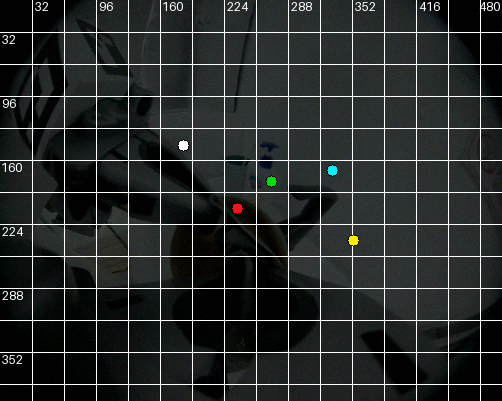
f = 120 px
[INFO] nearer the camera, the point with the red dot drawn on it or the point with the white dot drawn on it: The point with the red dot drawn on it.
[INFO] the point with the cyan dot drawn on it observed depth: 9.4 in.
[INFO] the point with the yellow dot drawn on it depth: 8.9 in.
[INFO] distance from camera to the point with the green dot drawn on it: 10.3 in.
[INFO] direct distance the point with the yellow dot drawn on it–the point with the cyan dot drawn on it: 7.1 in.
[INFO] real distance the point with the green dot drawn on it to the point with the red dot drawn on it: 6.8 in.
